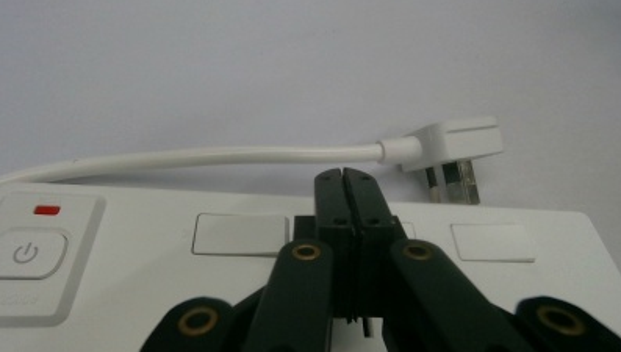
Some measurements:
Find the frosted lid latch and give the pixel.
Not found
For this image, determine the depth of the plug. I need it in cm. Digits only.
13.5
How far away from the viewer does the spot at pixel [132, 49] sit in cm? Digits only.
18.3
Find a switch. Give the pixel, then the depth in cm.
[25, 252], 9.1 cm
